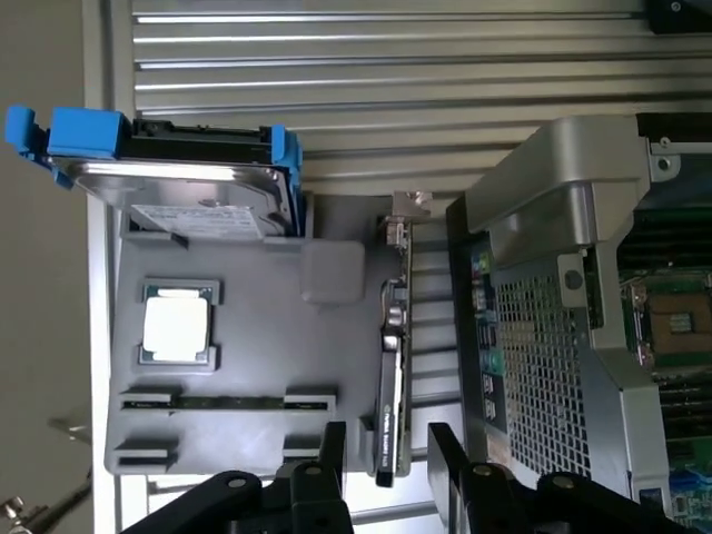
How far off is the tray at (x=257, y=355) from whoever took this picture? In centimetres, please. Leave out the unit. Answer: 32.1
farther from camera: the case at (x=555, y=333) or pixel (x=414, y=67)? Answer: pixel (x=414, y=67)
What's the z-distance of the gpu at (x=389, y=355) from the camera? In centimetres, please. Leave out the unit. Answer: 25.2
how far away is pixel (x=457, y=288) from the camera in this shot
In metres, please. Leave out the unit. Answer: 0.333
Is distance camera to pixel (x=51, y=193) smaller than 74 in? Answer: Yes
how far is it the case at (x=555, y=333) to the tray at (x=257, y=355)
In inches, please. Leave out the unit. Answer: 8.0
